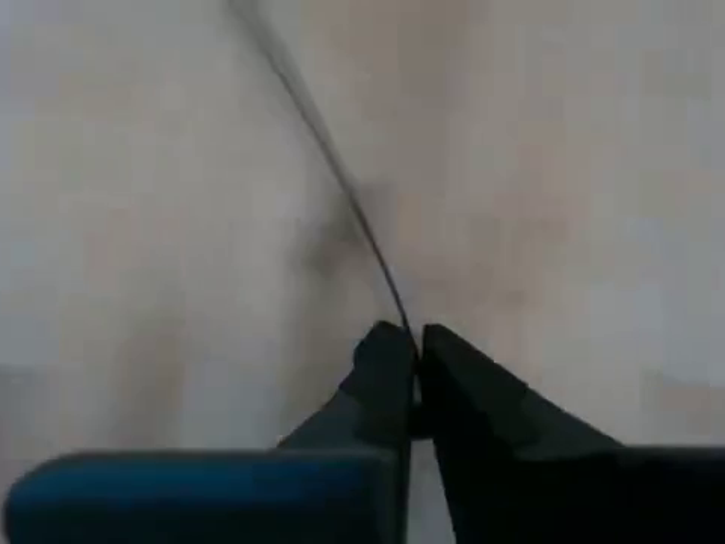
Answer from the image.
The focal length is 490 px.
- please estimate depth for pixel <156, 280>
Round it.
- 0.10 m
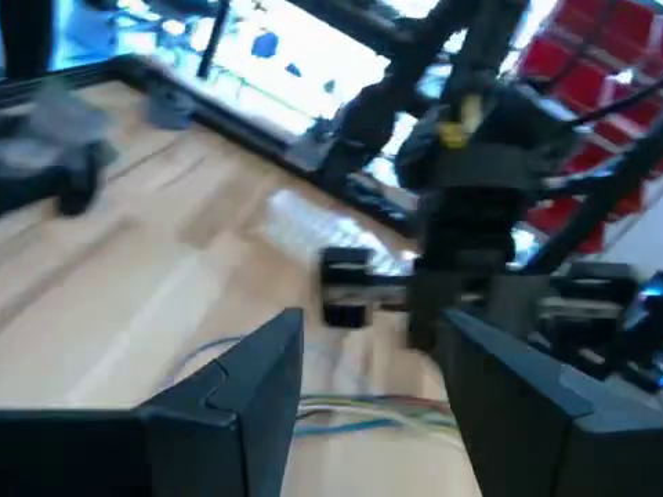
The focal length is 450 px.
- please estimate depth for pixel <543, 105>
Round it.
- 0.28 m
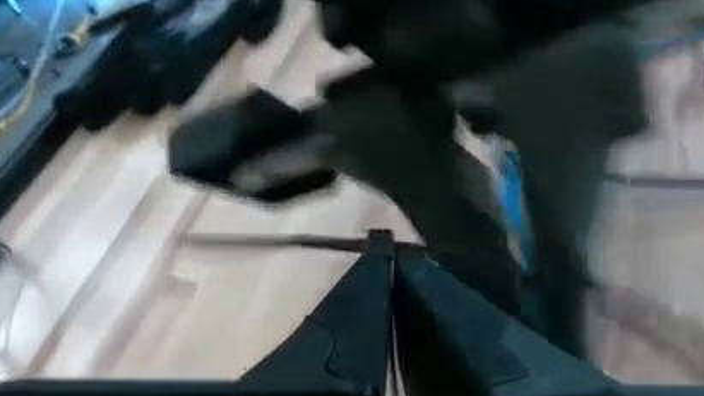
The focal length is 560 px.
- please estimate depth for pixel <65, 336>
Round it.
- 0.30 m
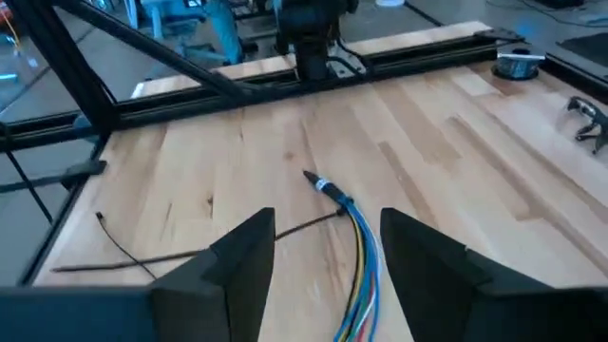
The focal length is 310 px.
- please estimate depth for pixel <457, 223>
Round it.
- 0.31 m
